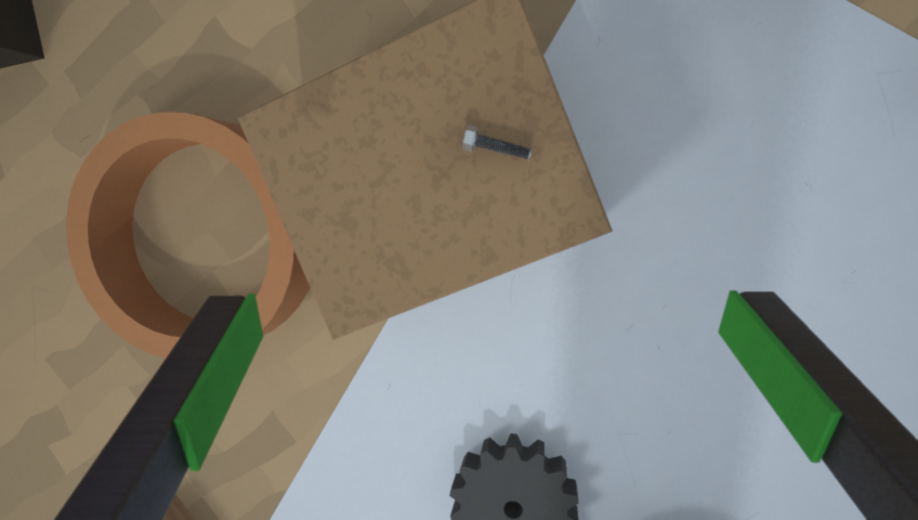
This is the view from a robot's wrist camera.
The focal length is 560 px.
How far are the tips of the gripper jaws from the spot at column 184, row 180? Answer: 0.171 metres
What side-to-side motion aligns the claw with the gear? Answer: 0.015 metres to the right
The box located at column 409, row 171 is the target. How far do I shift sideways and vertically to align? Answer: 0.021 metres to the left; 0.014 metres up
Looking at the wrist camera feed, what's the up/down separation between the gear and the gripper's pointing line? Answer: 0.108 metres down
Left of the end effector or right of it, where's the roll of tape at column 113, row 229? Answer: Left
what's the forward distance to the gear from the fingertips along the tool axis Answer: 0.042 metres
